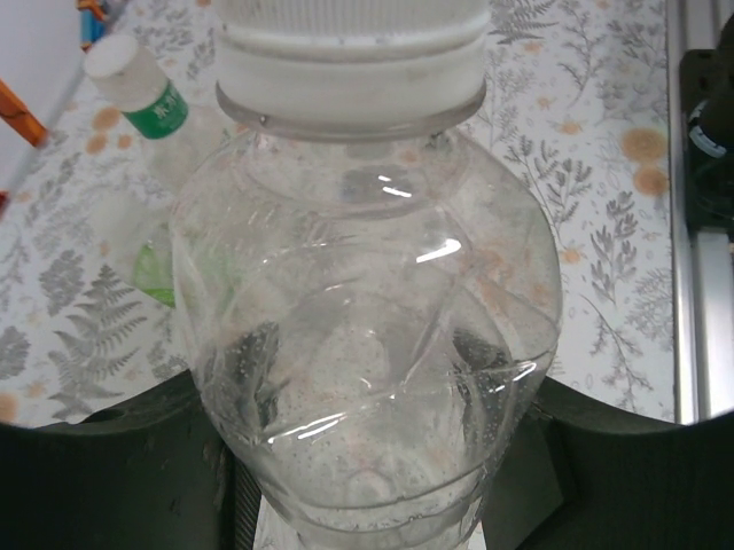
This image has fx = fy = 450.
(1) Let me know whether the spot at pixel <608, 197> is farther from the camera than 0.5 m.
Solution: no
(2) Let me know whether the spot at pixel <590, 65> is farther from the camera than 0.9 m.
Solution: no
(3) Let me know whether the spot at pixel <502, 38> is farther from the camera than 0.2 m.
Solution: yes
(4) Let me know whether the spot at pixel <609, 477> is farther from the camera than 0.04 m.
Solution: yes
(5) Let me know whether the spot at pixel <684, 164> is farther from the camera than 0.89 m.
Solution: no
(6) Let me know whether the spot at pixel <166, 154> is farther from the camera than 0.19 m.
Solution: yes
